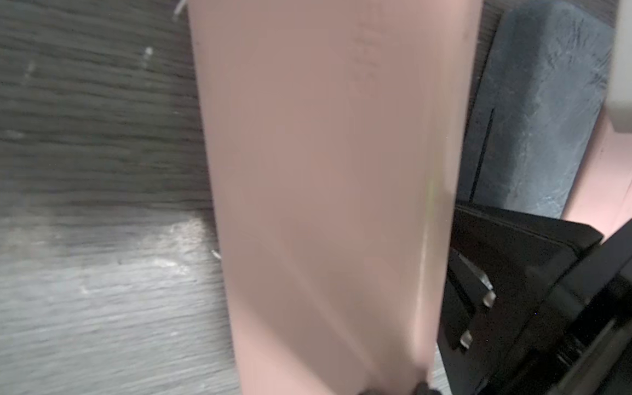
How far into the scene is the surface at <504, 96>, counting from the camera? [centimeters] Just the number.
14.5
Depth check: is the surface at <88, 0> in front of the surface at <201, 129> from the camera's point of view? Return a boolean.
True
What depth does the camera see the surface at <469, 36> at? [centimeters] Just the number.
5.8
